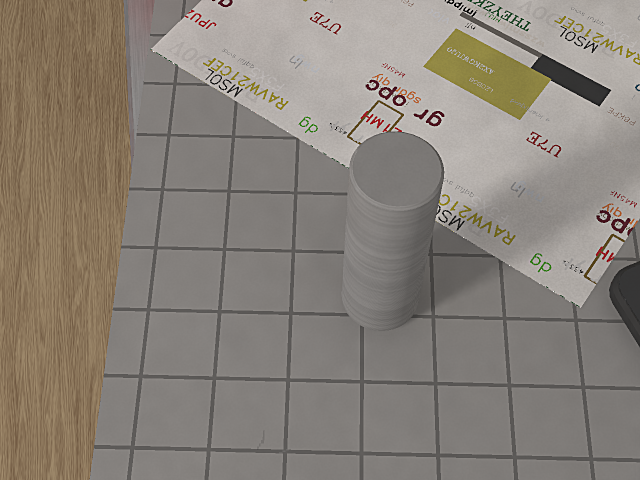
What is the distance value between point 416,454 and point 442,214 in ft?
0.321

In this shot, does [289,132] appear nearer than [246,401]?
No

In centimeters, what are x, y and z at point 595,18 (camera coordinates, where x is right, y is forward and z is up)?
(12.2, 45.5, 9.8)

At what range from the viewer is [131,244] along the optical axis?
397mm

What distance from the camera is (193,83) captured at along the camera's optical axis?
0.435 metres

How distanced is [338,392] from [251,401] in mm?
31

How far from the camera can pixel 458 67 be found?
44.1 cm

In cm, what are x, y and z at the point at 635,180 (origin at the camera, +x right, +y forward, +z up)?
(12.6, 41.3, 2.4)

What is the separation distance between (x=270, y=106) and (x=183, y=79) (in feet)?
0.131

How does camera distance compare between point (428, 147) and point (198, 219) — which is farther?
point (198, 219)

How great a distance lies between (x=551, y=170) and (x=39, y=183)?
3.758ft

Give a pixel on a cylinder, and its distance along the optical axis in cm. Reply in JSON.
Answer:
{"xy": [389, 227], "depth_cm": 31.3}

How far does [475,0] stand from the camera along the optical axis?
18.09 inches

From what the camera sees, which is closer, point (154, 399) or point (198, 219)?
point (154, 399)

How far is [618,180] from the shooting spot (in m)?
0.413

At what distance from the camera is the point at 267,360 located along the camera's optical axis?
37.3 cm

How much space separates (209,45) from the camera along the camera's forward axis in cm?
44.5

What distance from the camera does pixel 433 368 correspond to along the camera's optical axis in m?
0.372
